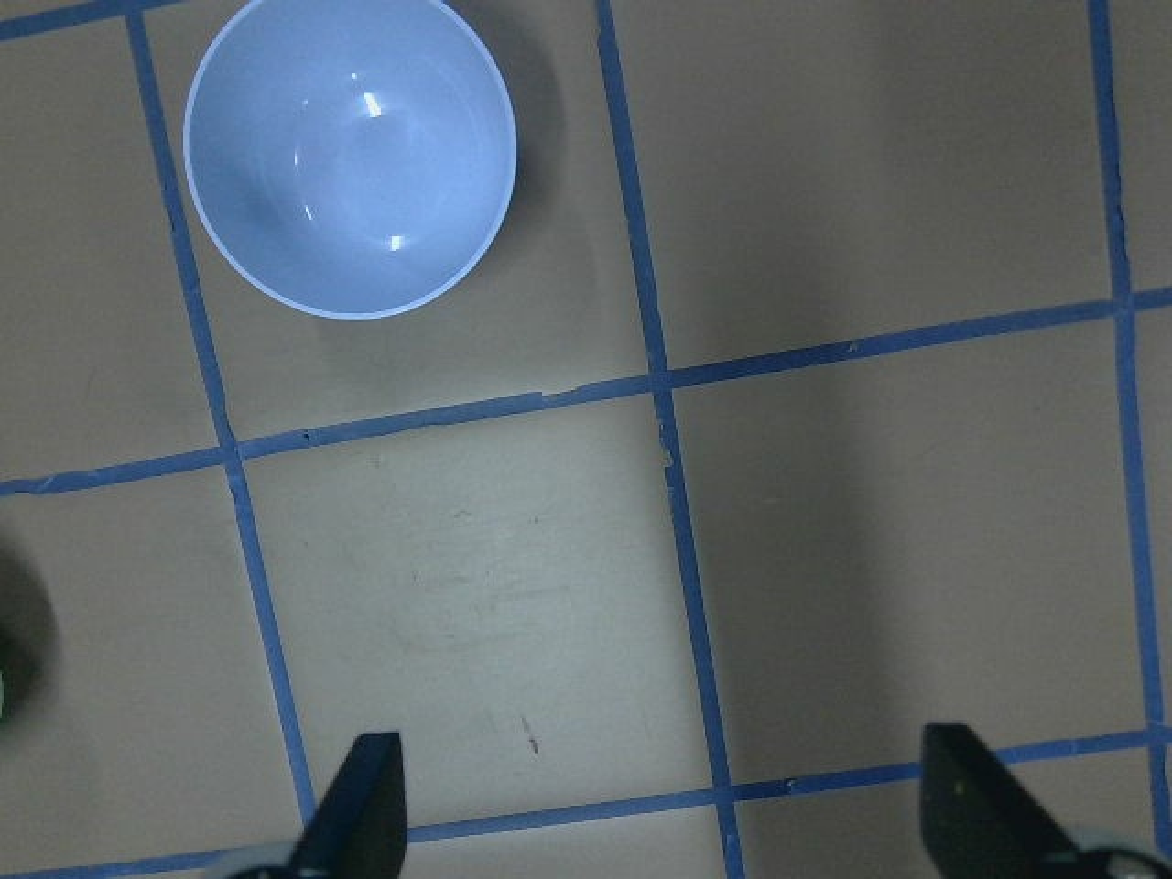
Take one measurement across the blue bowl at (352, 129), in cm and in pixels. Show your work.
Actual span ~ 14.8 cm
Edge pixels: (185, 159), (515, 159)
Apparent span = 515 - 185 = 330 px
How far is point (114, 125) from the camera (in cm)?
45.1
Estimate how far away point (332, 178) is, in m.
0.437
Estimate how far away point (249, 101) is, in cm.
40.1
